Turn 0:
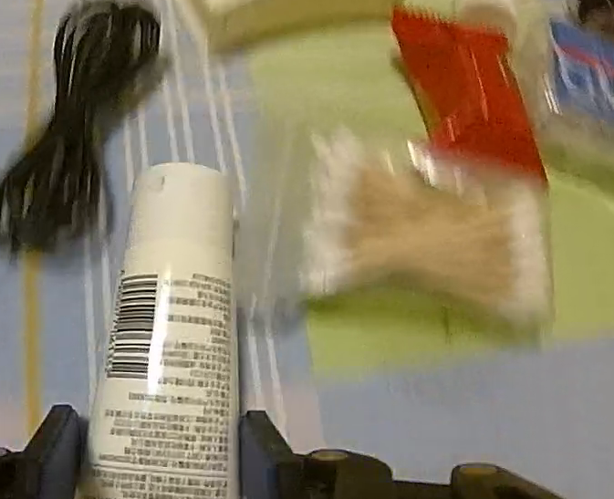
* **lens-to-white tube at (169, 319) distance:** 14.5 cm
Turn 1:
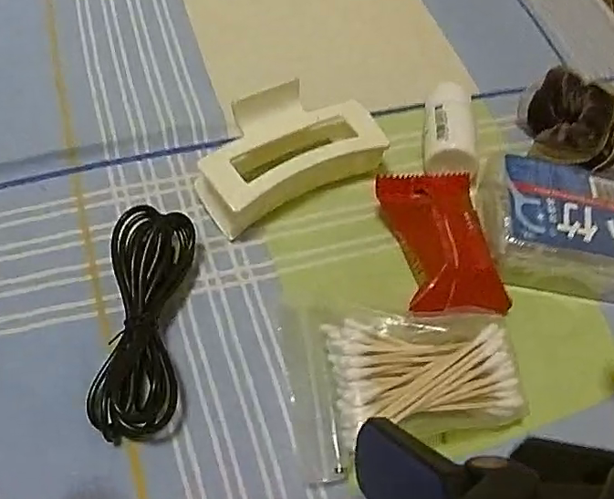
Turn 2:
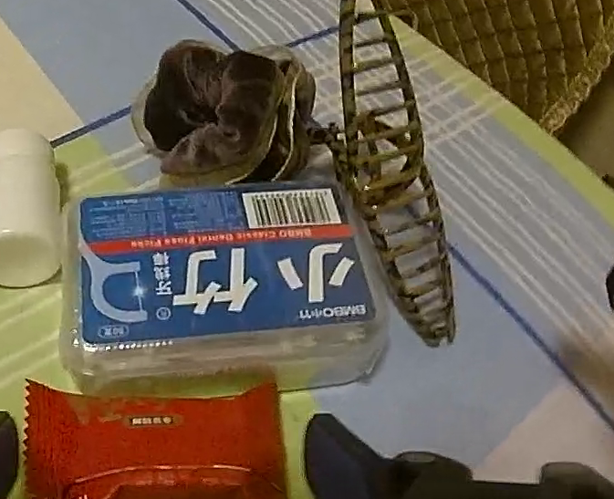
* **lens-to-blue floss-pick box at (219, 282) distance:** 17.3 cm
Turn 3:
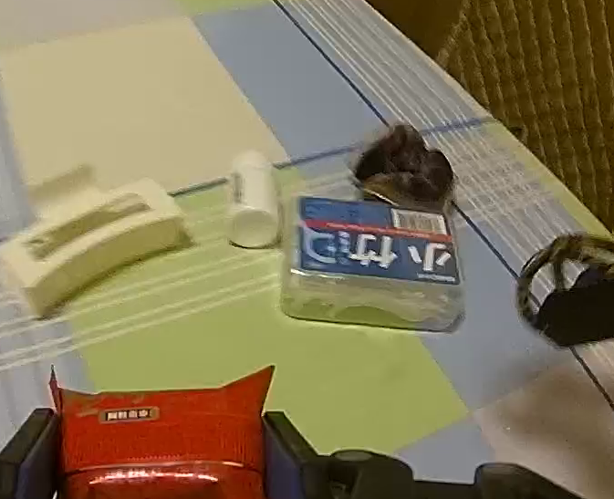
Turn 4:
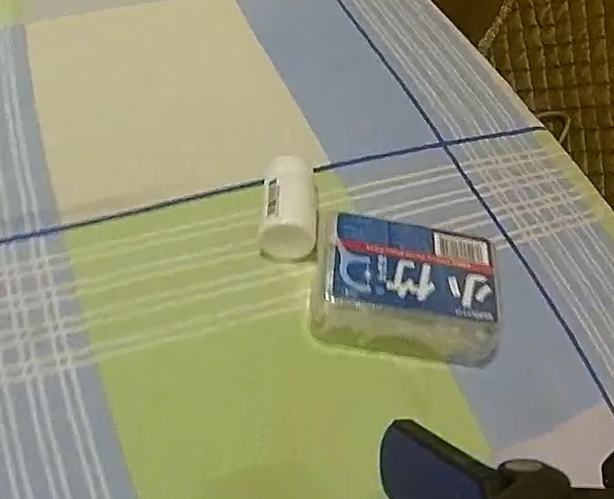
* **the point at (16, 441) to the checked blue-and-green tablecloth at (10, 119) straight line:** 18.8 cm
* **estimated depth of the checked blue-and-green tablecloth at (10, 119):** 34.6 cm
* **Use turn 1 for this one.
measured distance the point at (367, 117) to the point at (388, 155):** 3.0 cm
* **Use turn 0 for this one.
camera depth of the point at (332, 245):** 18.5 cm
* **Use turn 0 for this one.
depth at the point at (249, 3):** 22.1 cm
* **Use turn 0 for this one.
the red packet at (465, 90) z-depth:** 21.6 cm
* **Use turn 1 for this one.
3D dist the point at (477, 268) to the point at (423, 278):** 2.4 cm
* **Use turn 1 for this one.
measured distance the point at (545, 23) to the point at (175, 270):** 30.2 cm
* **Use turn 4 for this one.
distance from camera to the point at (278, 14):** 44.7 cm
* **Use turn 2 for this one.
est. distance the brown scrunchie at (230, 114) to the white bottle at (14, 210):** 7.0 cm
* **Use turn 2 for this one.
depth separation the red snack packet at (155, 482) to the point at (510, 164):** 13.9 cm
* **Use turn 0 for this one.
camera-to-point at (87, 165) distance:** 18.7 cm
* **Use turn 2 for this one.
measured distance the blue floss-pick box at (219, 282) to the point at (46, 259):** 5.6 cm
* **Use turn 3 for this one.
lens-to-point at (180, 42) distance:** 45.5 cm
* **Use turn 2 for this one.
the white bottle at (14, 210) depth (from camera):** 18.2 cm
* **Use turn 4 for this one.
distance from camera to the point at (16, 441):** 24.3 cm
